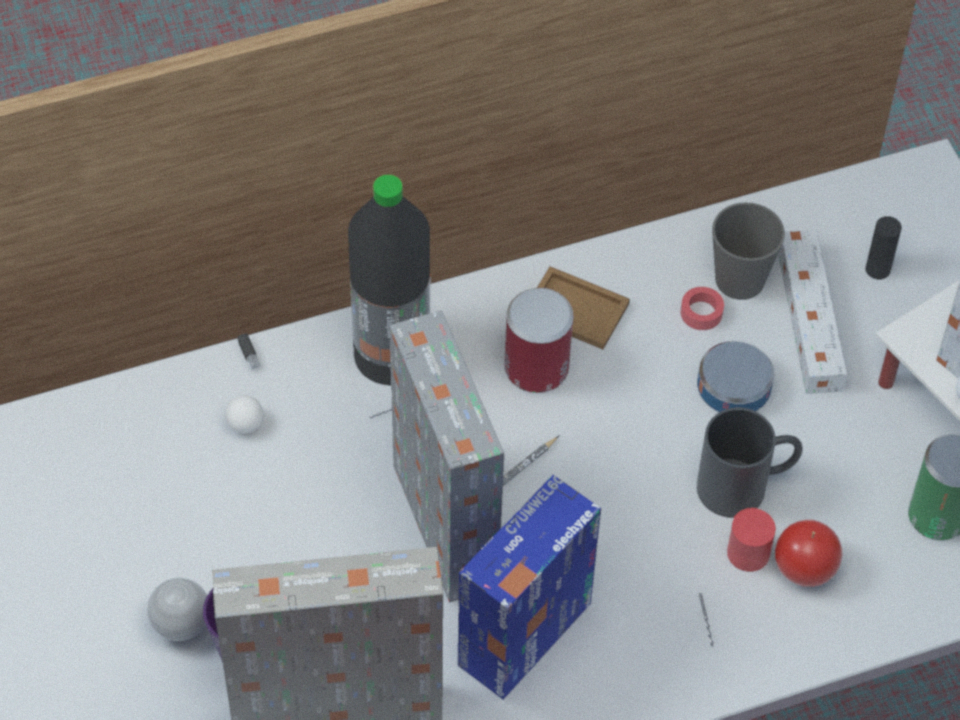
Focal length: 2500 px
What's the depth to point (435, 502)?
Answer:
258cm
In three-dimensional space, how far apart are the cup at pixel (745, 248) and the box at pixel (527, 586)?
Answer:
64cm
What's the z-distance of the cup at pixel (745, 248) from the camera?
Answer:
292cm
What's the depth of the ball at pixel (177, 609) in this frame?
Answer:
260cm
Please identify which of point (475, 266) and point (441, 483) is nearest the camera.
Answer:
point (441, 483)
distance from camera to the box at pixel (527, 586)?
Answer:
246cm
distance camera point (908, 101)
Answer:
418cm
